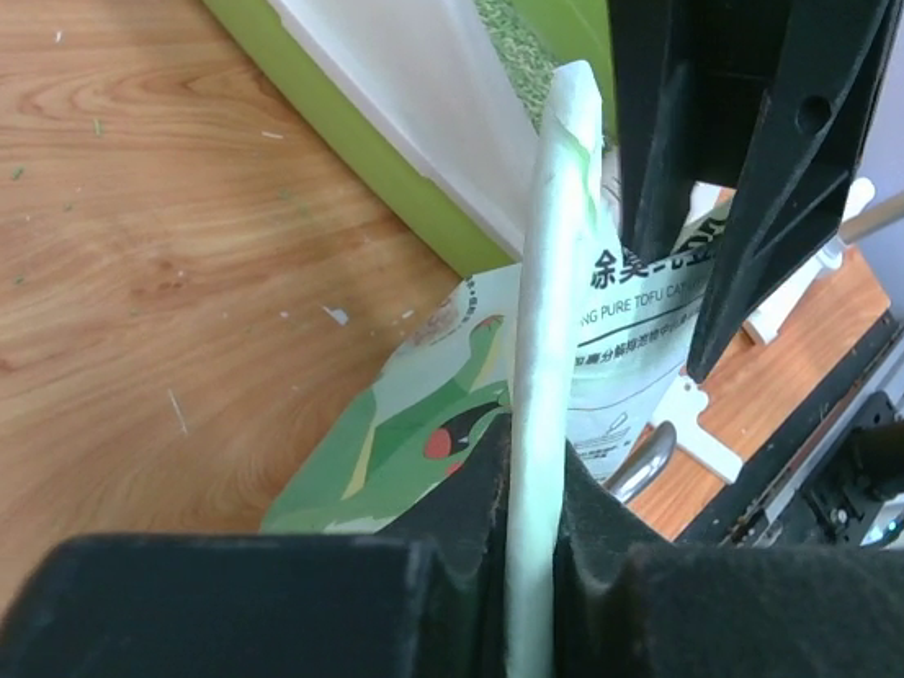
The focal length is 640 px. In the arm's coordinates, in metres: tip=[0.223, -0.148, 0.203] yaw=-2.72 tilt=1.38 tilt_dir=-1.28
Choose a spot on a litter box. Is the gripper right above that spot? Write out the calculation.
Litter box: at (416, 59)
Spot straight below the gripper: (310, 546)
Error right in the picture ~ -0.017 m, after correcting for the viewing angle (in raw pixels, the point is right of the landing spot)
Error up in the picture ~ 0.203 m
Picture right, in the arm's axes = (cos(yaw), sin(yaw)) = (cos(-2.72), sin(-2.72)) = (-0.912, -0.409)
Picture up, in the arm's axes = (-sin(yaw), cos(yaw)) = (0.409, -0.912)
Move = error right * picture right + error up * picture up = -0.017 * (-0.912, -0.409) + 0.203 * (0.409, -0.912) = (0.099, -0.178) m
Target = tip + move = (0.223, -0.148) + (0.099, -0.178) = (0.322, -0.326) m
Distance to move = sqrt(0.099**2 + (-0.178)**2) = 0.204 m
Lined up (within 0.02 m)? 0.204 >= 0.02, so no
